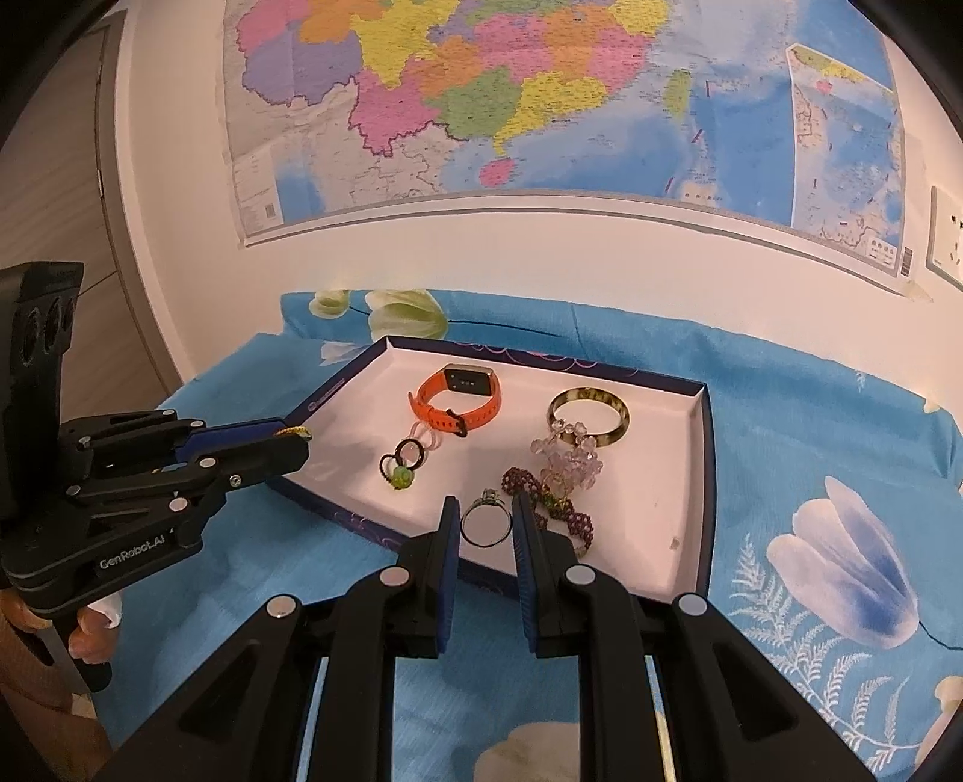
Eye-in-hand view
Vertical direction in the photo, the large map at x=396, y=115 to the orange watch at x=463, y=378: down.
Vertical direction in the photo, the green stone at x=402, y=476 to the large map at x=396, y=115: up.
